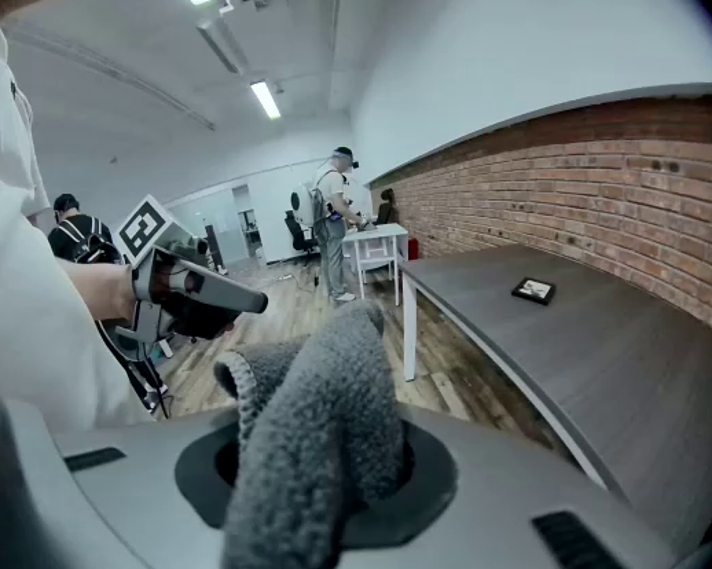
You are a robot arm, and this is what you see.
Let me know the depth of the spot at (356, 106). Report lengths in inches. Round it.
That's 121 inches.
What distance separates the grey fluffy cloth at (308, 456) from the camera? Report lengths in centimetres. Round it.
The grey fluffy cloth at (308, 456) sits about 5 centimetres away.
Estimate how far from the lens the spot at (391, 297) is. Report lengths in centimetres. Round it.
237 centimetres, roughly.
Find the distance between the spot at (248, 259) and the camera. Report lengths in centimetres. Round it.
432 centimetres from the camera.
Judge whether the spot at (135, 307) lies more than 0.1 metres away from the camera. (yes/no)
yes
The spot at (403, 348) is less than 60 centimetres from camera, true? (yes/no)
no
